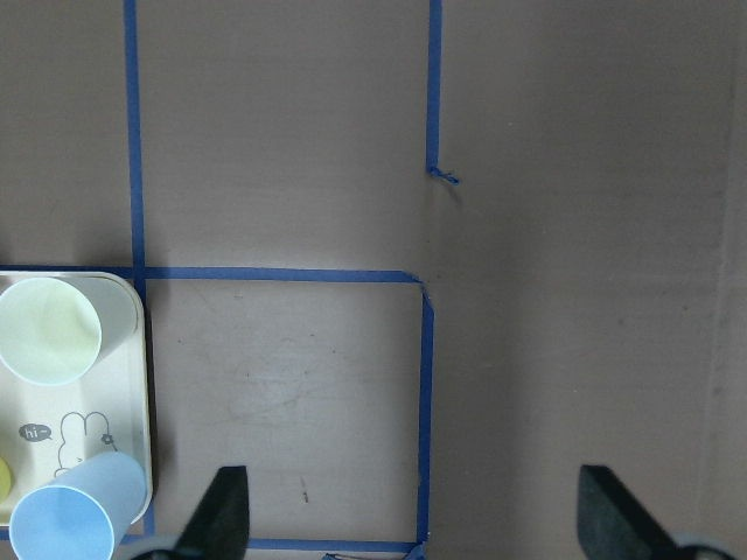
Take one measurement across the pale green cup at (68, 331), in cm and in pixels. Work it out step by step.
Real size ~ 7.6 cm
Edge pixels: (68, 277), (68, 382)
Size in pixels = 382 - 277 = 105 px
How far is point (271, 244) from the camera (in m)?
0.443
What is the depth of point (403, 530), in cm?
47.2
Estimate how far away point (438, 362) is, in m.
0.453
